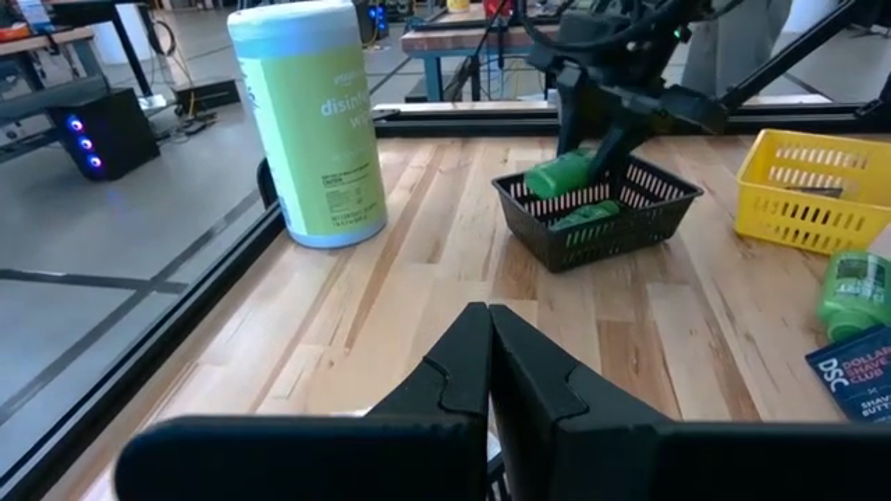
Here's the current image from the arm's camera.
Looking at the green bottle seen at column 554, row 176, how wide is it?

0.033 meters.

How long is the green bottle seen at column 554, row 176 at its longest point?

0.057 meters.

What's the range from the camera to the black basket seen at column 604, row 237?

0.387 meters.

